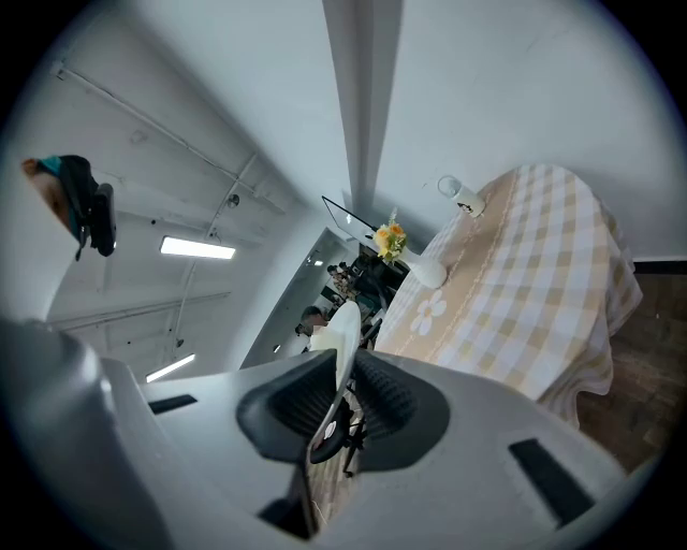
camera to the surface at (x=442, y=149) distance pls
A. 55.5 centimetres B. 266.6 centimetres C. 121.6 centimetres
A
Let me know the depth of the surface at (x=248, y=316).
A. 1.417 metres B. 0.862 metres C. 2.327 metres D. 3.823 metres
D
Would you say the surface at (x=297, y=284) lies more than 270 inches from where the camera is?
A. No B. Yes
A
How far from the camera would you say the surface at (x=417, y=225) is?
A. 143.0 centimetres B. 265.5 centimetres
A
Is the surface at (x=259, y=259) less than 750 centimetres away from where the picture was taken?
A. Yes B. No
A
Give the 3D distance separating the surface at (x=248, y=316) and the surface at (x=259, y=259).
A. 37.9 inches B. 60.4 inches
B
